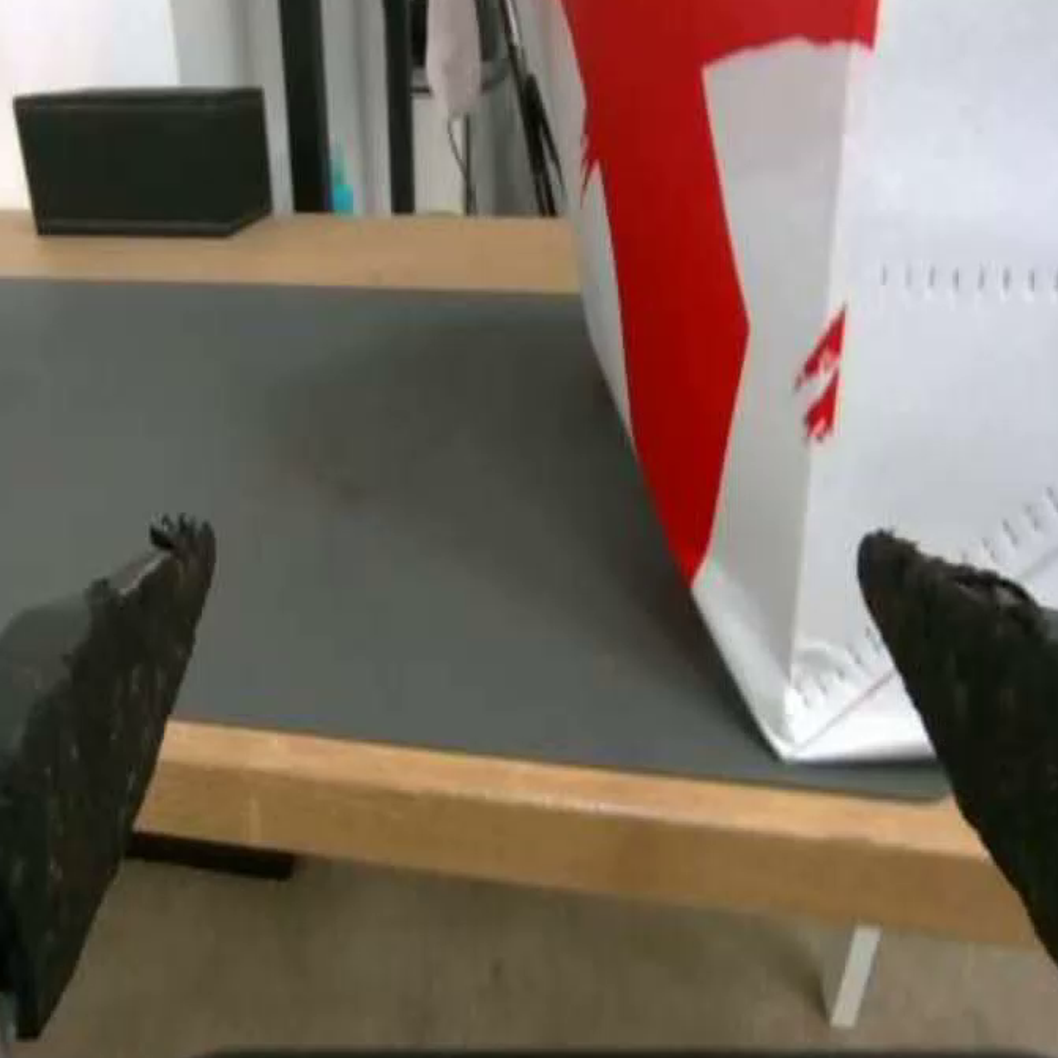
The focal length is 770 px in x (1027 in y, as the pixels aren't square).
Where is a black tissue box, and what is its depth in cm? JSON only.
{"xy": [122, 161], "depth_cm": 71.8}
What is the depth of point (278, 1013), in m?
1.000
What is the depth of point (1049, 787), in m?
0.087
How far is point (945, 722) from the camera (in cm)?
10.3
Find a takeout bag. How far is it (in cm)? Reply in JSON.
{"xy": [901, 224], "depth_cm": 17.6}
